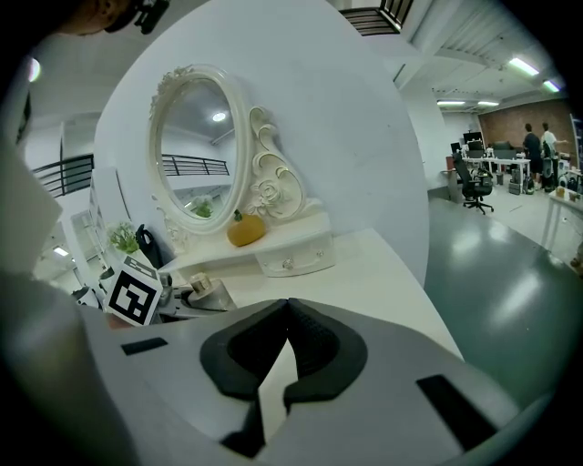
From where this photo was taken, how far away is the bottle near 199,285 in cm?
19.1 cm
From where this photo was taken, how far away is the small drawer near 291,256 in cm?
27.1 cm
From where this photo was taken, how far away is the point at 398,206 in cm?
32.4 cm
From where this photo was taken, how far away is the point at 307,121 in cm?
30.7 cm
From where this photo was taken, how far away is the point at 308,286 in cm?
25.2 cm
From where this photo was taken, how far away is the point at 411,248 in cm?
34.3 cm
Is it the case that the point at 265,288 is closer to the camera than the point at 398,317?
No
